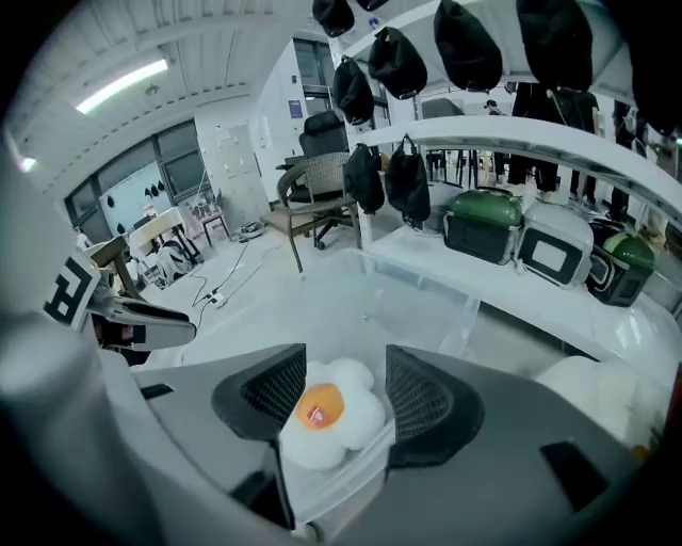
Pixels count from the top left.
Checking: how far is the surface at x=328, y=396 from my camera right now, in millimeters? Leave out the unit. Answer: 369
Checking: how far is the surface at x=344, y=253 from my camera right now, in millimeters? Leave out the unit. Answer: 551
Checking: how far is the surface at x=270, y=407 from my camera right now, in millimeters? Leave out the unit. Answer: 61
Checking: how far is the surface at x=288, y=394 from my camera right now, in millimeters? Leave out the unit. Answer: 74
